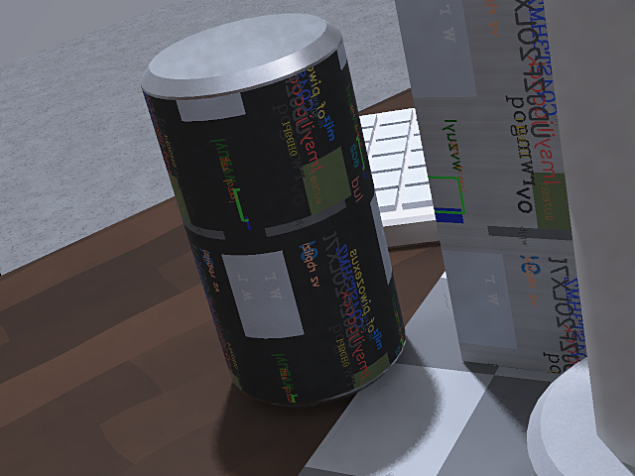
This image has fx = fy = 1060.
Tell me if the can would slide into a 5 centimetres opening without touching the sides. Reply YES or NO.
NO
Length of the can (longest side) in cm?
~13.2 centimetres
